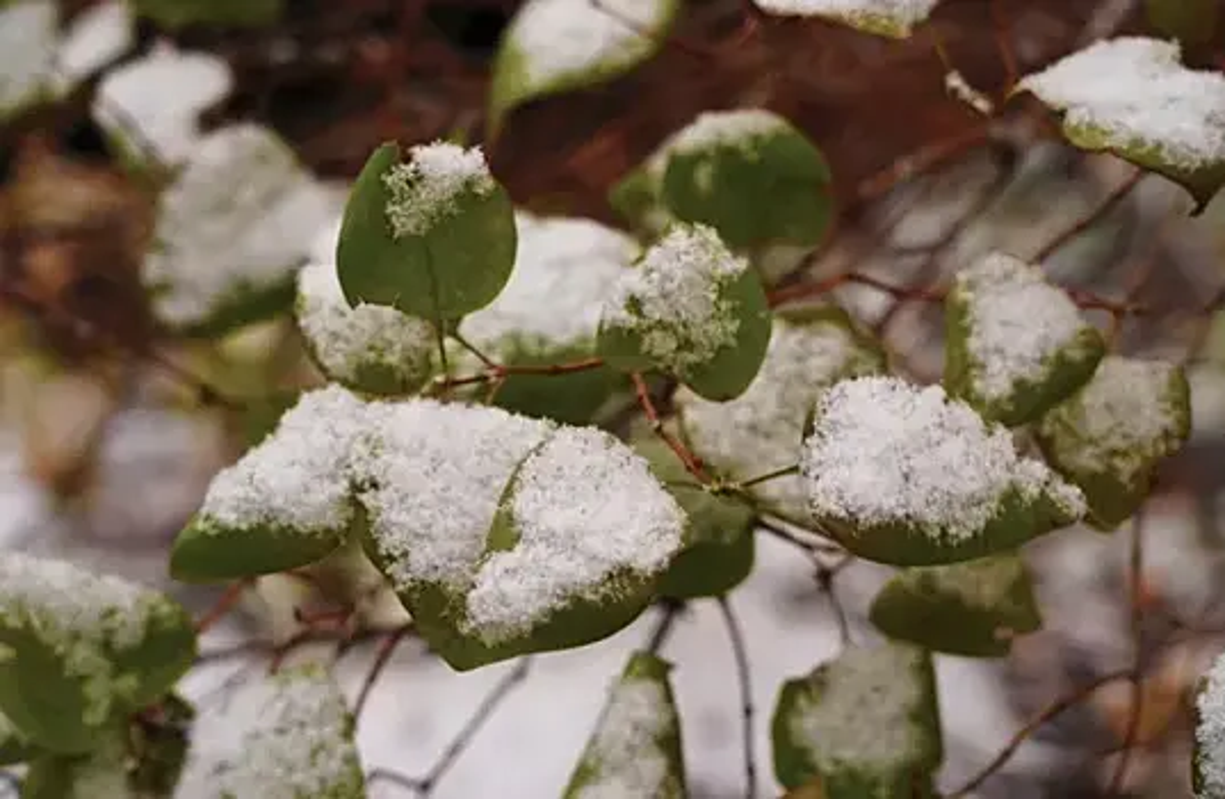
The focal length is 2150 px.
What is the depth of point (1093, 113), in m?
0.329
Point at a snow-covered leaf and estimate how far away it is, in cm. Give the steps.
Pixel: (512, 528)
Opposite edges: (354, 480), (660, 571)
Size in the image = sqrt((660 - 354)**2 + (571 - 480)**2) = 319 px
Real size ~ 4.5 cm
Distance from the camera = focal length * real size / size in the image = 2150 * 4.5 / 319 = 30.3 cm
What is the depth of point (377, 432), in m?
0.321
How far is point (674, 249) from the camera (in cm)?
32.3
